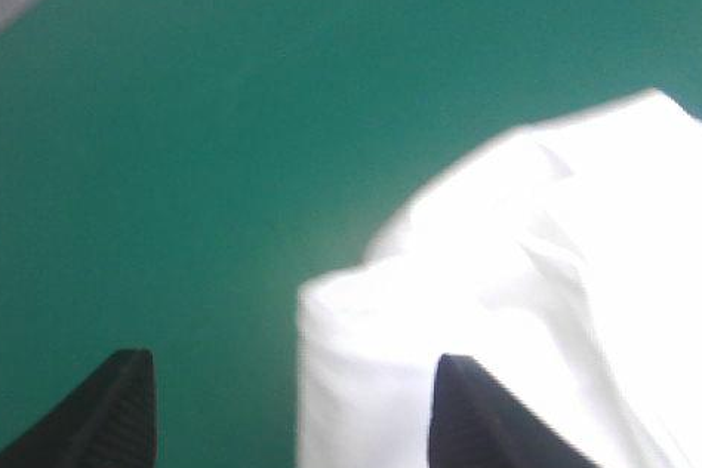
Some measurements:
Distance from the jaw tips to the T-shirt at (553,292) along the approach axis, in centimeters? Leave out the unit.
10.5
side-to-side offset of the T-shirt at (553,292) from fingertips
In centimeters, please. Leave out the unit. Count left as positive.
-8.3
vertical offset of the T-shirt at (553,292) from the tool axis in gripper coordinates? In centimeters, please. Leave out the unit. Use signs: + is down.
3.3
